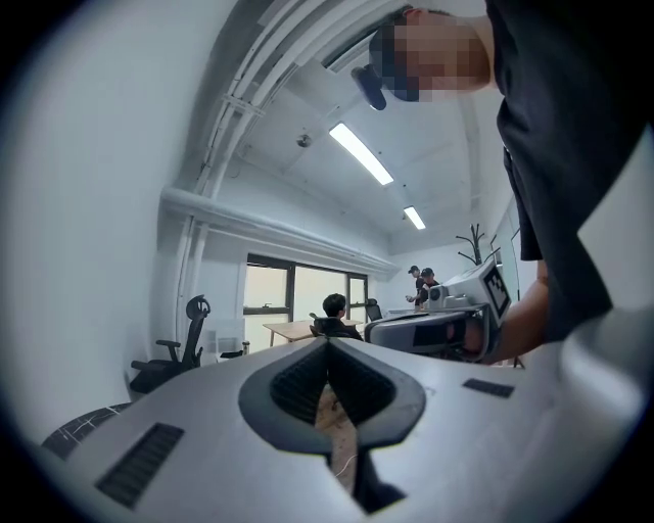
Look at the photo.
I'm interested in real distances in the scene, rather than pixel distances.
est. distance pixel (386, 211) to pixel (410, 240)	135 cm
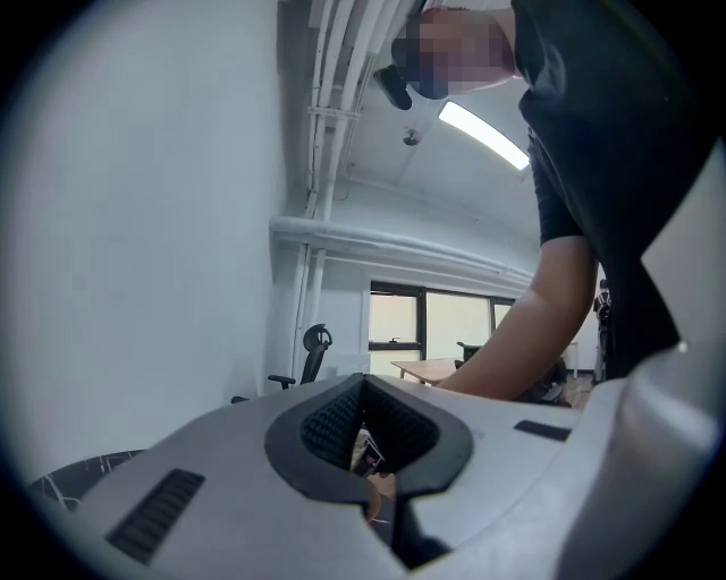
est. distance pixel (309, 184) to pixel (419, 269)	184 cm
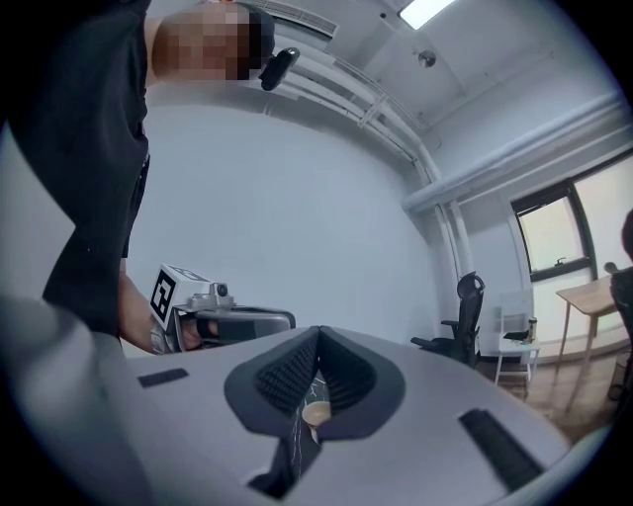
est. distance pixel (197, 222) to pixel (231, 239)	22 cm
